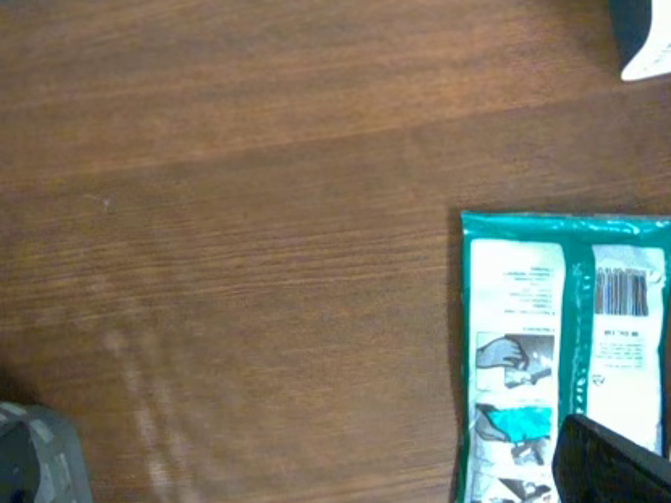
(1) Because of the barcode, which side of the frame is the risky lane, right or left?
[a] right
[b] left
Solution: a
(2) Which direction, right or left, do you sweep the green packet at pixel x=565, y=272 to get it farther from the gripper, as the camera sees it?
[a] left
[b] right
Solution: b
